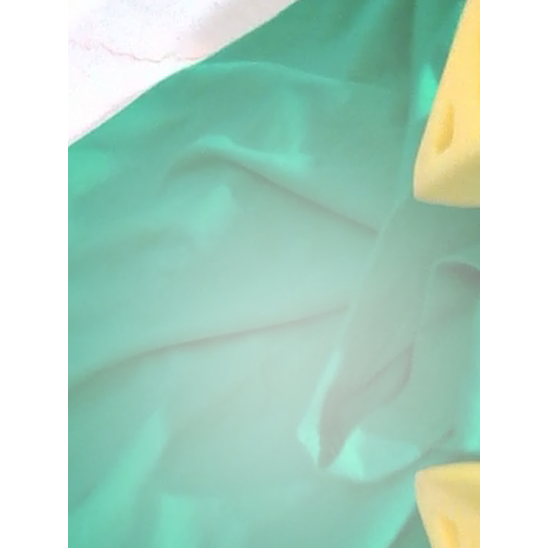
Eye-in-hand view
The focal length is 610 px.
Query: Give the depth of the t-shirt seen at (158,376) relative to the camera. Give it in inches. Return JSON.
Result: {"value_in": 10.5}
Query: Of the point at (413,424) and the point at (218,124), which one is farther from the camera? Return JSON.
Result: {"value": "point at (218,124)"}
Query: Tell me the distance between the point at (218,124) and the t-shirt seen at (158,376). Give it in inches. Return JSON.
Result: {"value_in": 5.4}
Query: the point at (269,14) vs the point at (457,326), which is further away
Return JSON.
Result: {"value": "point at (269,14)"}
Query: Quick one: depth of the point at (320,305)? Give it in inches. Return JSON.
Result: {"value_in": 9.6}
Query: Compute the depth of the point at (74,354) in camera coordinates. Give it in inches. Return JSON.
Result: {"value_in": 11.5}
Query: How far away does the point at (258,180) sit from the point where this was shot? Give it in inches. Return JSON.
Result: {"value_in": 11.4}
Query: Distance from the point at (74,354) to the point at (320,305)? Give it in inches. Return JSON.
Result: {"value_in": 5.1}
